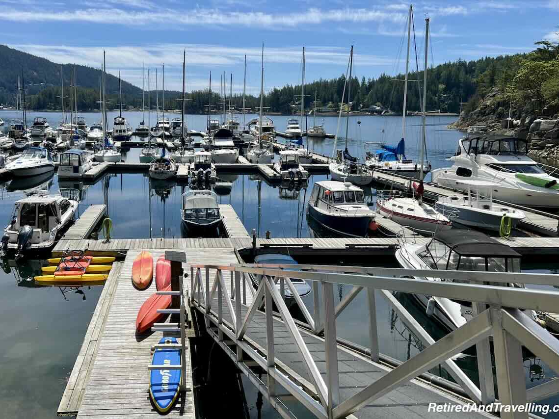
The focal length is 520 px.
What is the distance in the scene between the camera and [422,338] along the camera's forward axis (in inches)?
204

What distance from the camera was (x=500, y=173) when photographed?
1234 inches

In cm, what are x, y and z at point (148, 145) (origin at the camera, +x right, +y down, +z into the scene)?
(-1465, -710, 5811)

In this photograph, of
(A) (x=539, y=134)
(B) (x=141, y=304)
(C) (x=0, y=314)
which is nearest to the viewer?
(B) (x=141, y=304)

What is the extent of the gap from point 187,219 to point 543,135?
5781cm

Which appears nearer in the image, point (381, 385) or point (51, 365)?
point (381, 385)

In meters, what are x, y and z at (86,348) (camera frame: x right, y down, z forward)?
(-4.08, 2.93, 10.96)

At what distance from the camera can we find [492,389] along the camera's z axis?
364 cm

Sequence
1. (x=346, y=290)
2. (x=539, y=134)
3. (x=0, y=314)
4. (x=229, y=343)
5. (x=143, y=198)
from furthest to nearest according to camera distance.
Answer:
(x=539, y=134), (x=143, y=198), (x=346, y=290), (x=0, y=314), (x=229, y=343)

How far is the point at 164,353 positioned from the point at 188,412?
1464mm

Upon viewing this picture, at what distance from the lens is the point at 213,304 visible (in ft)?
36.8

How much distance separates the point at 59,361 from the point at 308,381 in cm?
934

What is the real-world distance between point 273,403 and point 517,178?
2842cm

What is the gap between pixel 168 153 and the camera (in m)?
58.0

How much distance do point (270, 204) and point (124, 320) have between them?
78.3 feet

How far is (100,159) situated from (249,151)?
48.7 feet

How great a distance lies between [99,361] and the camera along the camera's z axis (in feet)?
30.9

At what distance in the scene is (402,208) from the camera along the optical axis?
25.2 meters

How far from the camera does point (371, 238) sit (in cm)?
2163

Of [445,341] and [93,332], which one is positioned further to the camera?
[93,332]

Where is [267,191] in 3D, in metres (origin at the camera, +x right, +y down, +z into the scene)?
(-0.95, -1.38, 40.06)

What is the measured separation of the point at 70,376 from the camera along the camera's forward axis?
9891 mm

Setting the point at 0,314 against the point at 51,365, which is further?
the point at 0,314
